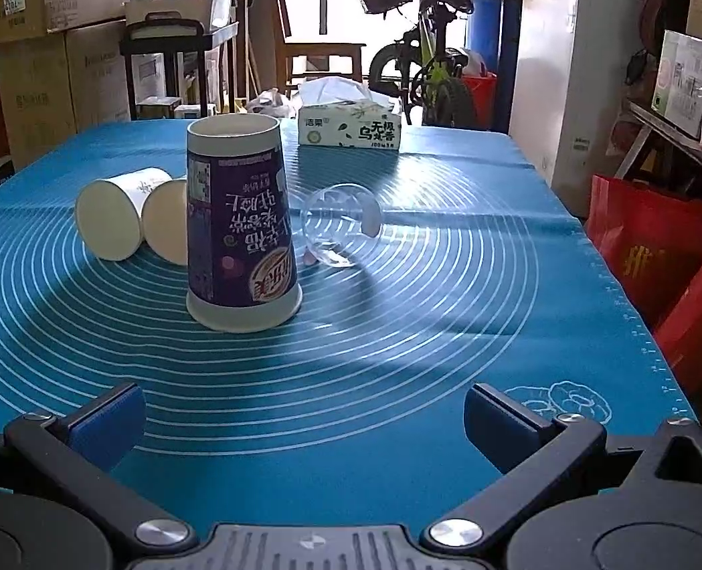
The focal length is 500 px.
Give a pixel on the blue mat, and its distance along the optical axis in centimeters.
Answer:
[381,352], 30.1 centimeters

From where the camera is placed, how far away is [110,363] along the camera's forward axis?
27.7 cm

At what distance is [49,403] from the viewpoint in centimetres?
24.4

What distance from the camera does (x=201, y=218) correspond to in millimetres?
281

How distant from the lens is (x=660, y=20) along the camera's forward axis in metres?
0.987

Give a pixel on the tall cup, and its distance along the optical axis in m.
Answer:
(242, 232), 0.282 m

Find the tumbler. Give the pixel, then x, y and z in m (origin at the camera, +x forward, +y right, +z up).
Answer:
(339, 225), at (0.433, -0.010, 0.051)

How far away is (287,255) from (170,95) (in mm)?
1153

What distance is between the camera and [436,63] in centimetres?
114.7

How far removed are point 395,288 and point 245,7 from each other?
182.4 centimetres

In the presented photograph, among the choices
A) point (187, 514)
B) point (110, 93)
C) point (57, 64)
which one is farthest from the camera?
point (110, 93)

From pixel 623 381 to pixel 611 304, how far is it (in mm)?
90

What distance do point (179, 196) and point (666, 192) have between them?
3.657ft

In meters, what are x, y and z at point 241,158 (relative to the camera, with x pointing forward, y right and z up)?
(0.264, -0.059, 0.069)

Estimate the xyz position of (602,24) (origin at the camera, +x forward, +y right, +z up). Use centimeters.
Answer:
(119.2, 75.6, 75.5)

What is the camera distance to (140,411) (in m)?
0.123

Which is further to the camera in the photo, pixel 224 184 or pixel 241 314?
pixel 241 314

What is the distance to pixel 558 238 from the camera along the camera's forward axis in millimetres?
438

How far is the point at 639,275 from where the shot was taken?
1033mm

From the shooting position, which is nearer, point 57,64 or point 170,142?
point 170,142
